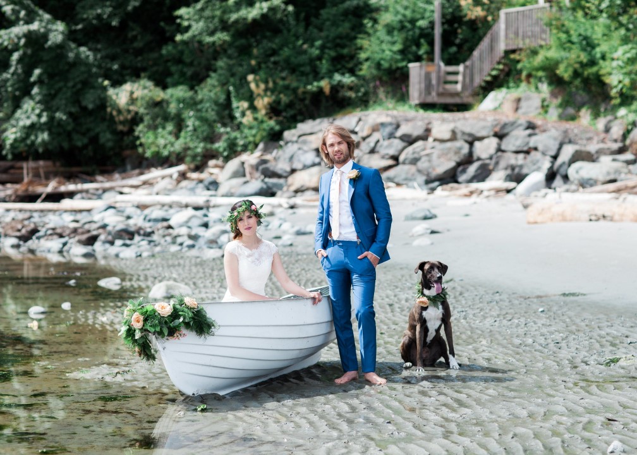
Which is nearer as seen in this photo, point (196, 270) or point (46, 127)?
point (196, 270)

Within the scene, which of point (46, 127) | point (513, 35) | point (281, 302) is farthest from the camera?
point (46, 127)

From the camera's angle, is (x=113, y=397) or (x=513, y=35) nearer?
(x=113, y=397)

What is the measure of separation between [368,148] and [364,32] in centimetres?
742

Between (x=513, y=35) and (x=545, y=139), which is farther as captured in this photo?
(x=513, y=35)

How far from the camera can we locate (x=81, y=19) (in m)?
33.0

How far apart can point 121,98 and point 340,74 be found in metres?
9.40

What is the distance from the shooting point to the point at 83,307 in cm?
1004

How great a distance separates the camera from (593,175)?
1830cm

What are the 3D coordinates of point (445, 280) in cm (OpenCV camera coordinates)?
(176, 73, 1015)

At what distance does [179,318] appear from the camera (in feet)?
17.2

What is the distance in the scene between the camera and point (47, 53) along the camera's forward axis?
30.7m

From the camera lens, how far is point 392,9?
27234 millimetres

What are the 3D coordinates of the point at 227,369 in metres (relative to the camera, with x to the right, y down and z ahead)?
(-0.69, 1.08, 5.54)

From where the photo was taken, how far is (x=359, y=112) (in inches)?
1054

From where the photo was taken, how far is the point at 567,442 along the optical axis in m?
4.17

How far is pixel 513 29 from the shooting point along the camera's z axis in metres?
25.2

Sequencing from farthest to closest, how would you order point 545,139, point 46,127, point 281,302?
point 46,127 → point 545,139 → point 281,302

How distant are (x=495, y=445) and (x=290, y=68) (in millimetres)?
26022

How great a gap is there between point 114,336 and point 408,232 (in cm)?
787

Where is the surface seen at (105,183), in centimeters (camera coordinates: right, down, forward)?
(-826, -170, 2830)

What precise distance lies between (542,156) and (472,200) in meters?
3.73

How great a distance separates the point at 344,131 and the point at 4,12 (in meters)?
30.4
